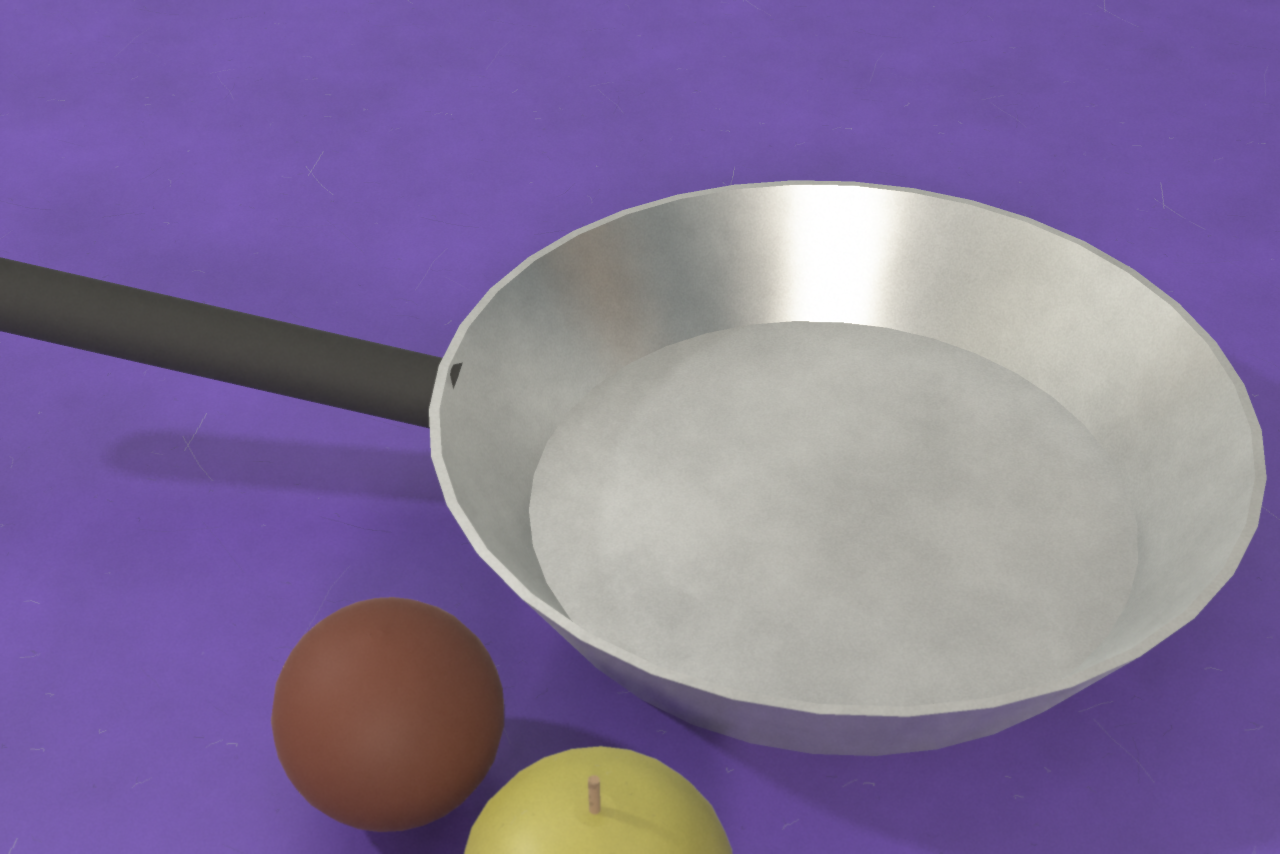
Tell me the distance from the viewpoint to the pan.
Roughly 20.6 inches from the viewpoint.
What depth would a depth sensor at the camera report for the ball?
About 15.0 inches.
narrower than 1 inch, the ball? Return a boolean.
false
